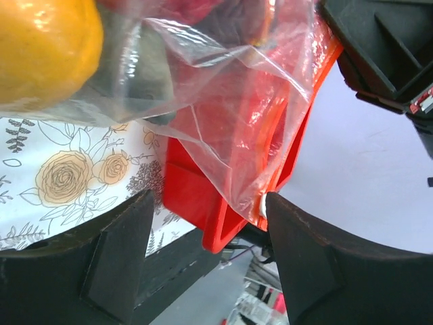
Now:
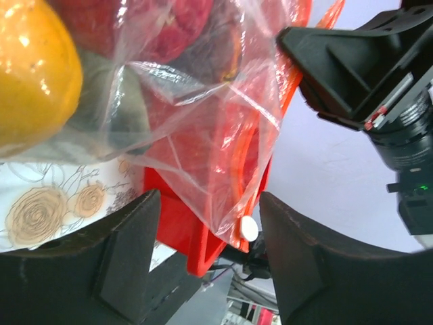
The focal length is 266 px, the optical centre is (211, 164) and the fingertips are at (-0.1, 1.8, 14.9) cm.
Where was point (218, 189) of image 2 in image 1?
[239, 164]
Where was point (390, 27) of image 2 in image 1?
out of view
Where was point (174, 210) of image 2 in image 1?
[196, 186]
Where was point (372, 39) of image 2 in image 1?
[430, 7]
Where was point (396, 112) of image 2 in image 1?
out of view
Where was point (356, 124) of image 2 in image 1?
[400, 106]
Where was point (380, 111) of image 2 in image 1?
[430, 92]
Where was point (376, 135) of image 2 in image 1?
[422, 122]
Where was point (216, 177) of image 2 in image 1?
[240, 151]
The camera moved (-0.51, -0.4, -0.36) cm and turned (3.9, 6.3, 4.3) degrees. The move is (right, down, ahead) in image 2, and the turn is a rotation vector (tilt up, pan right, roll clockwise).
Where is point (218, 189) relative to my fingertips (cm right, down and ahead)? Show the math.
Same point in image 1: (239, 164)
Lens distortion: small, but the parallax is too slight for a reliable depth
Depth by eye ≈ 15.5 cm
Right of the camera = (x − centre x) × depth ÷ focal length = (218 − 211) × 15.5 ÷ 266 = 0.4 cm
Down from the camera = (y − centre y) × depth ÷ focal length = (189 − 164) × 15.5 ÷ 266 = 1.5 cm
Offset = (right, down, depth) − fingertips = (0.4, 1.5, 15.5) − (-0.1, 1.8, 14.9) = (0.5, -0.3, 0.6) cm
Between the fingers? maybe
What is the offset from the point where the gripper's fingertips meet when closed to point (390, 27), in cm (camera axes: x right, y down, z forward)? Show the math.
Same point in image 1: out of view, so can't triangulate
Depth by eye ≈ 19.4 cm
Right of the camera ≈ 13.2 cm
Down from the camera ≈ -10.2 cm
Offset = (right, down, depth) − fingertips = (13.2, -10.2, 19.4) − (-0.1, 1.8, 14.9) = (13.3, -12.0, 4.5) cm
Between the fingers? no
